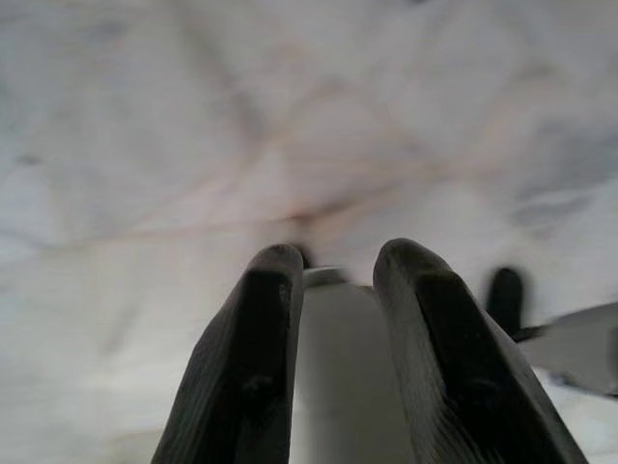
If I'm looking through this camera, how far away is pixel (494, 53) (cm)? Digits only.
Answer: 73.9
If I'm looking through this camera, how far away is pixel (239, 36) (cm)? Digits only.
Answer: 71.7
If I'm looking through this camera, how far away is pixel (64, 153) (cm)? Digits only.
Answer: 71.7
If I'm looking through this camera, how far away is pixel (254, 42) (cm)? Digits only.
Answer: 71.3
If I'm looking through this camera, how far away is pixel (428, 74) (cm)? Digits only.
Answer: 72.4
If I'm looking through this camera, how far away is pixel (110, 106) (cm)? Digits only.
Answer: 72.9
Pixel (106, 74) — depth (cm)? Digits only.
Answer: 73.7
How far is pixel (64, 153) away from pixel (254, 42) (cm)? Digits only.
Answer: 40.5
